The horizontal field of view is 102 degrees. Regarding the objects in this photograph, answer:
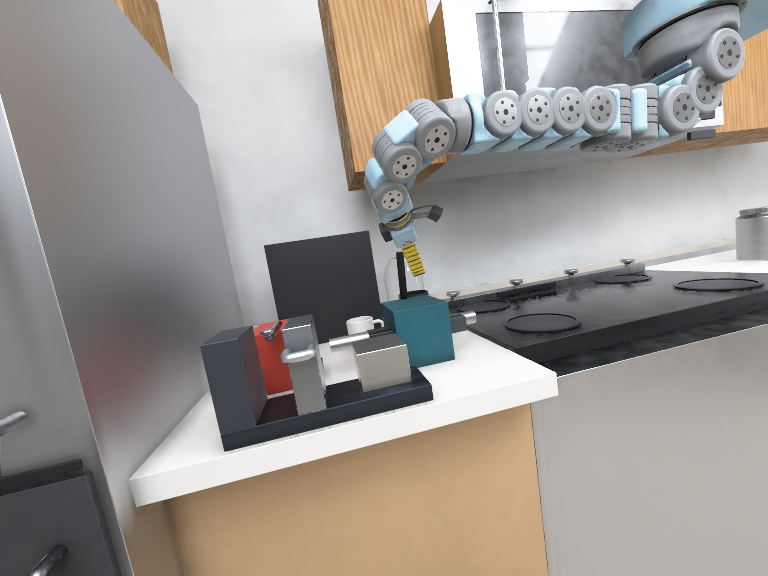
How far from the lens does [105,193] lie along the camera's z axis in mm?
561

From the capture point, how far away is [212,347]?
1.682 feet

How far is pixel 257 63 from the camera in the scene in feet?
4.757

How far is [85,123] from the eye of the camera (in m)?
0.541

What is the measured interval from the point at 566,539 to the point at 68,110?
4.395 feet

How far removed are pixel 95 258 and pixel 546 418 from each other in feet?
3.082

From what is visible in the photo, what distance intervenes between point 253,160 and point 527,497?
5.375 ft

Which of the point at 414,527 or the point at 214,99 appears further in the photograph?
the point at 214,99

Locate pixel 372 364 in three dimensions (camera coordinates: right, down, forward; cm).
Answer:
(-2.2, 14.7, 59.8)

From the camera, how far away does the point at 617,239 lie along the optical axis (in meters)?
1.905

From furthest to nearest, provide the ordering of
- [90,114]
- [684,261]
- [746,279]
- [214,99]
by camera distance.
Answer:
[684,261] → [214,99] → [746,279] → [90,114]

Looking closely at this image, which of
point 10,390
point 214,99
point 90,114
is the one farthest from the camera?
point 214,99

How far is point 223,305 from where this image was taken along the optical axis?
3.517 ft

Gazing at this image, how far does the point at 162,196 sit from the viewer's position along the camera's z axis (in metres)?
0.773

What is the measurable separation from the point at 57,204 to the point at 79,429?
0.325 m

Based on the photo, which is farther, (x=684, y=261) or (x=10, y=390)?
(x=684, y=261)

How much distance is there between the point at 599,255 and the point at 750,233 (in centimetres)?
60.3

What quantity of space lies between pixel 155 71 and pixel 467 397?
45.75 inches

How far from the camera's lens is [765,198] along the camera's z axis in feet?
6.894

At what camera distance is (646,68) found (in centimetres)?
70.2

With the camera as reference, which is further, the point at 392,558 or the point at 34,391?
the point at 392,558

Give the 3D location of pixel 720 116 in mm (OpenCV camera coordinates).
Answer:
(1317, -671, 1218)

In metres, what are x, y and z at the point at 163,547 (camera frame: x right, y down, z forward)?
(-0.389, 0.458, 0.549)
